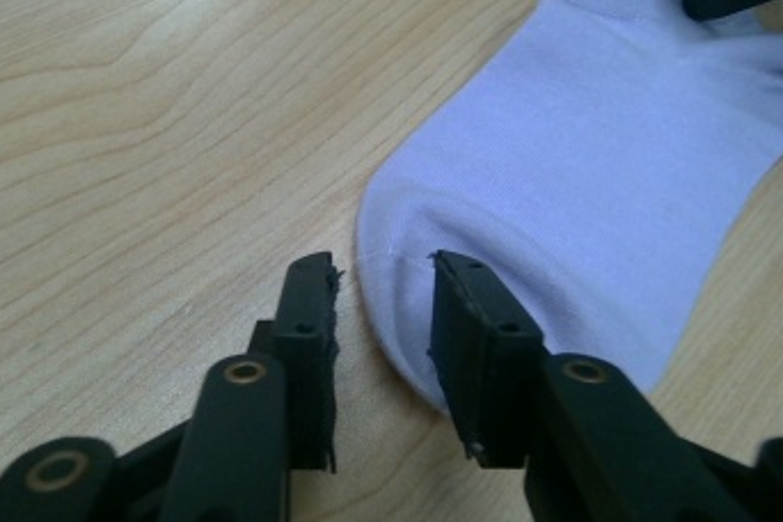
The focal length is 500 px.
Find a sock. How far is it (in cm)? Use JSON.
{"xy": [575, 175], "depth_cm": 13.7}
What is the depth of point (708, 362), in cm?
11.9
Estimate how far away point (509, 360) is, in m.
0.071
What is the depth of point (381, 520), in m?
0.098
